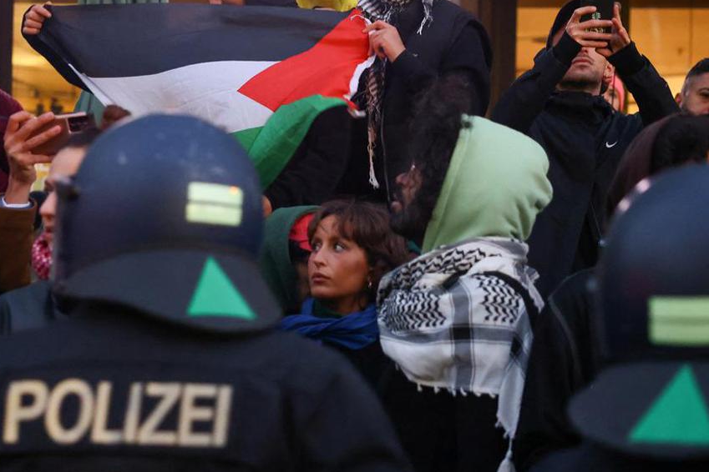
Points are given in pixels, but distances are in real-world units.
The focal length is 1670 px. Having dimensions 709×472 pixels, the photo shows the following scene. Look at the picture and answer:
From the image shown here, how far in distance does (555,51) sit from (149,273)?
3373 millimetres

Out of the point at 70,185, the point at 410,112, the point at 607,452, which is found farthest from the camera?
the point at 410,112

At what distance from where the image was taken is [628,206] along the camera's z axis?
2.33m

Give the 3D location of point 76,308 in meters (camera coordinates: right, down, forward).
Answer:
(-0.51, 0.13, 3.04)

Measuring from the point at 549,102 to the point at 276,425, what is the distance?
3710 millimetres

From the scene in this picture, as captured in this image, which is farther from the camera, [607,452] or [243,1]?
[243,1]

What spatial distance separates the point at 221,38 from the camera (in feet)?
19.4

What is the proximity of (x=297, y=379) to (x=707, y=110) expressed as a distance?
177 inches

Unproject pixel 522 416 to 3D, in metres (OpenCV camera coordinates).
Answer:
(0.38, 0.41, 3.81)

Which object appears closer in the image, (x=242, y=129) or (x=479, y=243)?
(x=479, y=243)

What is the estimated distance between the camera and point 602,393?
2.30 m

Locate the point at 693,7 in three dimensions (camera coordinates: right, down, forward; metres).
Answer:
(2.26, -1.53, 11.25)

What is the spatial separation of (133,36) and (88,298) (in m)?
3.39

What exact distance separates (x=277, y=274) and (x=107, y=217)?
2722 millimetres

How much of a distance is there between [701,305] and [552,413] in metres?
1.55

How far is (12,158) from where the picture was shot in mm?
5117

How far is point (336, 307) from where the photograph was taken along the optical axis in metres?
5.20

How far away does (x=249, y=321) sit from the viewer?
2.67 meters

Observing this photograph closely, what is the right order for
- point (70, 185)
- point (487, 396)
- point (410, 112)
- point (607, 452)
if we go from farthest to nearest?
point (410, 112)
point (487, 396)
point (70, 185)
point (607, 452)

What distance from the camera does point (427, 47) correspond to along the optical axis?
5.80 meters

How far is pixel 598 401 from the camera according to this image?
7.53ft

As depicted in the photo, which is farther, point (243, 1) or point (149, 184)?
point (243, 1)

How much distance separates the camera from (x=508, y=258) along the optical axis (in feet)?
15.5
